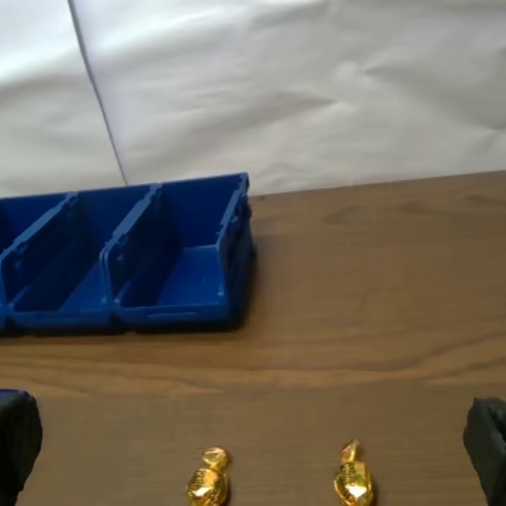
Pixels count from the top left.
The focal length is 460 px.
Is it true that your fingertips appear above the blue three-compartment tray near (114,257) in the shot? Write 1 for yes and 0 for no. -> 0
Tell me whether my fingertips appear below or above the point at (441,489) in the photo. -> above
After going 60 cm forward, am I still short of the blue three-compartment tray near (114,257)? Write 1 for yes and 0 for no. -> 0
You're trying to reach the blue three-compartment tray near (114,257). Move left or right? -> left
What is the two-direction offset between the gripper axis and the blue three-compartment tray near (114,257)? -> left: 12.2 cm and down: 10.5 cm
